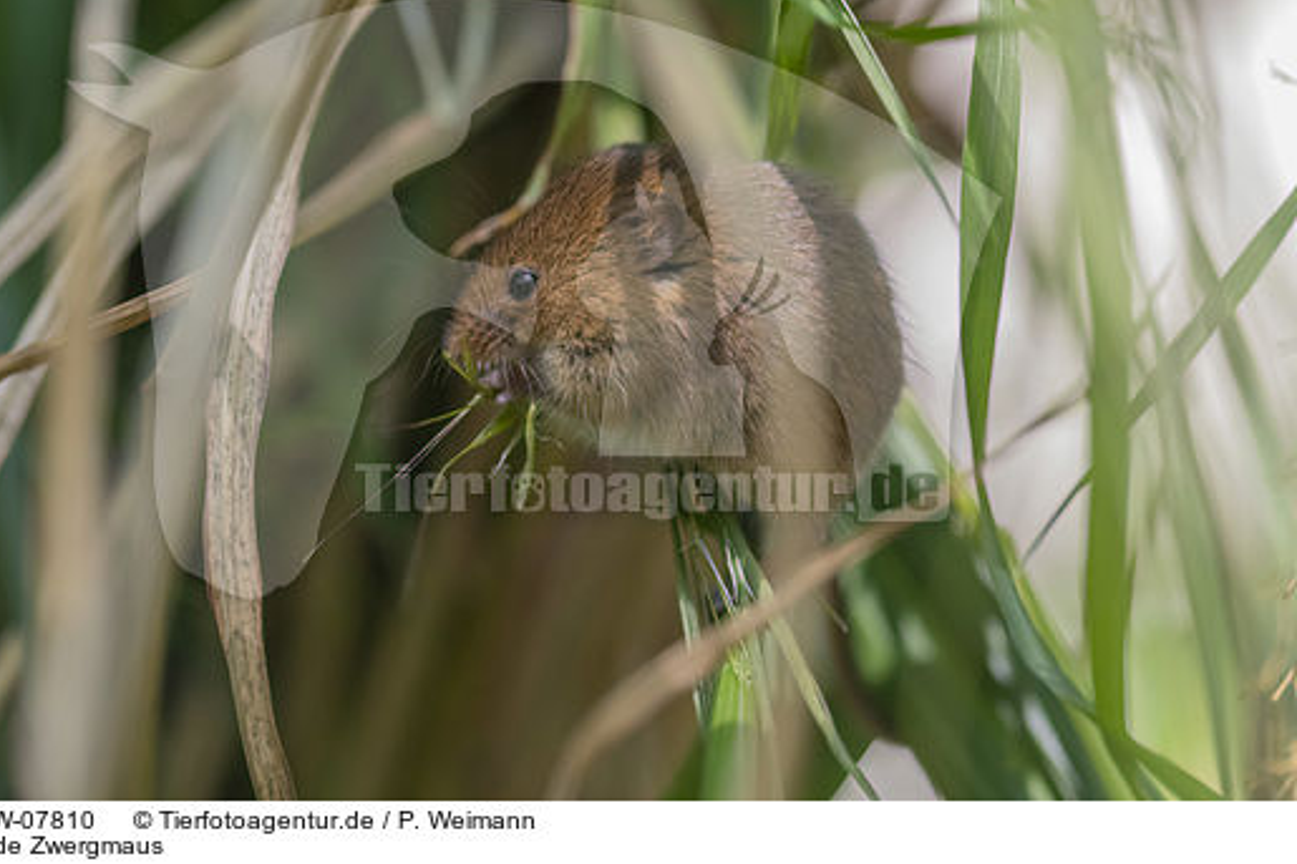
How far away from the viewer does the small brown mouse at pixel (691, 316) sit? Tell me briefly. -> 8.0 in from the camera.
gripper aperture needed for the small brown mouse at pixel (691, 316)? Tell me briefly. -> Just about 1.3 in.
